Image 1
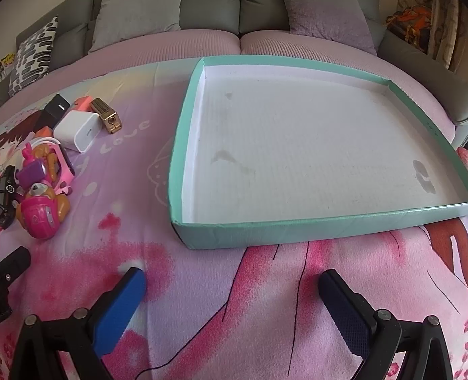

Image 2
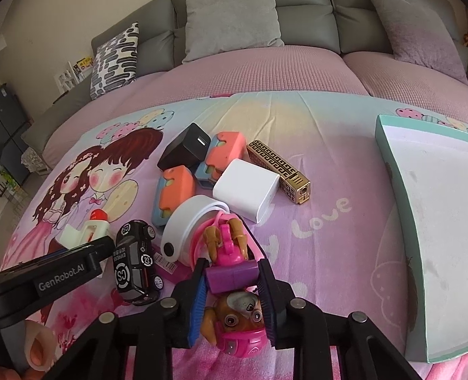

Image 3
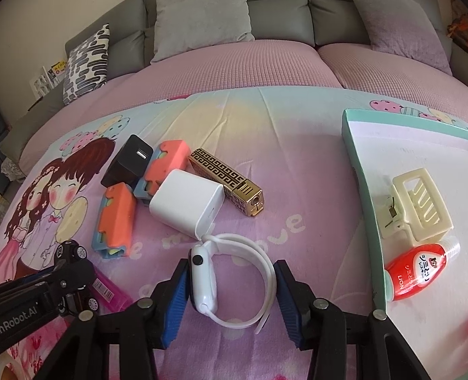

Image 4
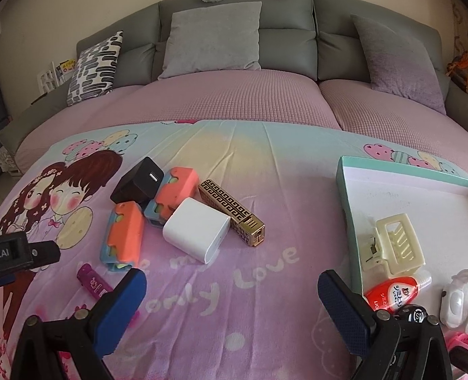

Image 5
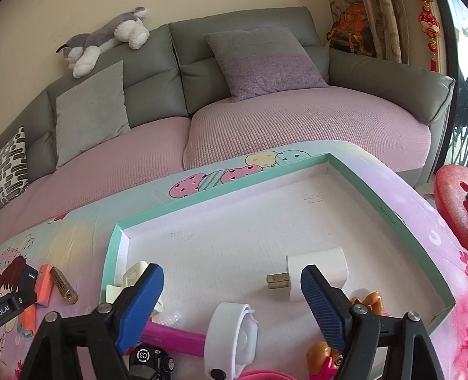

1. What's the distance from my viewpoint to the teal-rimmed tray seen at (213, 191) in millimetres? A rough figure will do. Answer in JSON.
{"result_mm": 242}
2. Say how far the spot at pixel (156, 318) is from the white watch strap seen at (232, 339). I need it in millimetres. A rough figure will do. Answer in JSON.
{"result_mm": 79}
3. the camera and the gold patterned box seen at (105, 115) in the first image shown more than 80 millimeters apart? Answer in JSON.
{"result": true}
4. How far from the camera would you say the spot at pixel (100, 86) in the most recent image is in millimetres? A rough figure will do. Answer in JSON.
{"result_mm": 686}
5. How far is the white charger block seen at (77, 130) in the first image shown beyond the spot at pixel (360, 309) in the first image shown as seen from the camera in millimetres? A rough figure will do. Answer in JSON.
{"result_mm": 94}
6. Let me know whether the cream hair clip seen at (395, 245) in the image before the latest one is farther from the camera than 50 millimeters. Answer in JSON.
{"result": true}
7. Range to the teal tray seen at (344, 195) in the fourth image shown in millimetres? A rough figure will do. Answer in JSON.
{"result_mm": 175}
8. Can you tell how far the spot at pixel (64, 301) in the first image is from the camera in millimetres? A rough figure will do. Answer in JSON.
{"result_mm": 82}
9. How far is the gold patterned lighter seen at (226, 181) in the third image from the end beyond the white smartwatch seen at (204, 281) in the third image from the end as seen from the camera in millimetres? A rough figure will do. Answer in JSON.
{"result_mm": 55}
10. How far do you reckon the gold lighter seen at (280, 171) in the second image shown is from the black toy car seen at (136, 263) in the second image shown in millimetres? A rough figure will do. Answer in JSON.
{"result_mm": 137}
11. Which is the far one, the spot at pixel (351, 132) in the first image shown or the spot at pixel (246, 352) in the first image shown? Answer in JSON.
{"result": "spot at pixel (351, 132) in the first image shown"}
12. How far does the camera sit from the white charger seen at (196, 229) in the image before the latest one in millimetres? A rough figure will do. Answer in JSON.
{"result_mm": 156}
